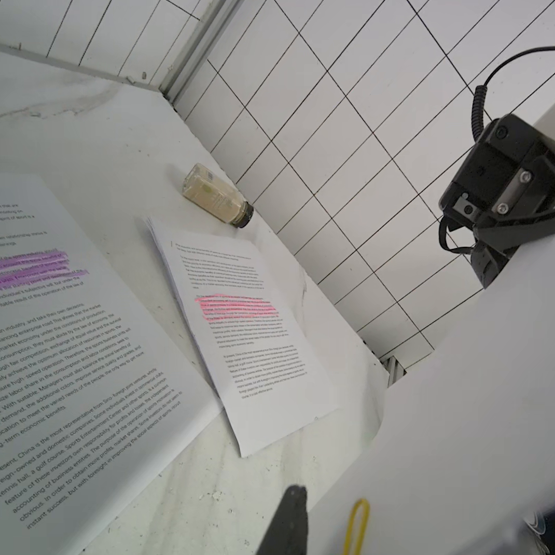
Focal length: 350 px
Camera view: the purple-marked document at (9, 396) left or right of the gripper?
left
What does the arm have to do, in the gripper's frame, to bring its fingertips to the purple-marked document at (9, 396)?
22.5 cm left, 7.7 cm down, 12.8 cm forward
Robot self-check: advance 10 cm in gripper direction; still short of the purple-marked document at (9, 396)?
yep
